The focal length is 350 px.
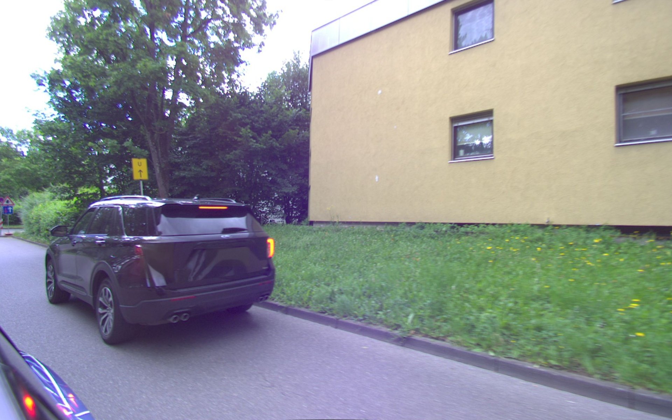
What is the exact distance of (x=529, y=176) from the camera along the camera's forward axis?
24.7ft

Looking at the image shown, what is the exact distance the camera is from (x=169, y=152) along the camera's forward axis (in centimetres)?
1434

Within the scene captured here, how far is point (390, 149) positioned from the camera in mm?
9906

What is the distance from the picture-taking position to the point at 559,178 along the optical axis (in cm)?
719

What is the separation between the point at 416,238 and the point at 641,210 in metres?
4.13

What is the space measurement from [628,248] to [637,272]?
1.17m

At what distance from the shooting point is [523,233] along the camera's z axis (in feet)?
22.9

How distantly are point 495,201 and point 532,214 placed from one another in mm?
802

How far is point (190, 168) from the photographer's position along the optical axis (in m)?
13.9

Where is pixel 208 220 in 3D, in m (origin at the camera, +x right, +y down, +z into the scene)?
(-1.46, 0.14, 4.17)

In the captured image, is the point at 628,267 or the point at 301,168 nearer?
the point at 628,267

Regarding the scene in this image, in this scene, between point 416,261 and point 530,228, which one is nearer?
point 416,261

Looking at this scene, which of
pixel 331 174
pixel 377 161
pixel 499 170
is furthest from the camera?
pixel 331 174

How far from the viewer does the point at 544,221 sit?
24.1 ft

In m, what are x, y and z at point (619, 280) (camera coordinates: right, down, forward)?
(3.70, 0.90, 4.48)

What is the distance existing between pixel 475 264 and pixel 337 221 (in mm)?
4814

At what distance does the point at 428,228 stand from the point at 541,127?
10.4 feet

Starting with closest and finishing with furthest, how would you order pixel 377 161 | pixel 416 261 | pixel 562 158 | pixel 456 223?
pixel 416 261 → pixel 562 158 → pixel 456 223 → pixel 377 161

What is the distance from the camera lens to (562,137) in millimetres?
7143

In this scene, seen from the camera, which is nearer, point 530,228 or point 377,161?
point 530,228

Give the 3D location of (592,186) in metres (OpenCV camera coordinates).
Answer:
(5.12, -0.43, 6.83)

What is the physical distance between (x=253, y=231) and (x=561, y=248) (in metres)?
5.51

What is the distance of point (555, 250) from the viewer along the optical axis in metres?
6.14
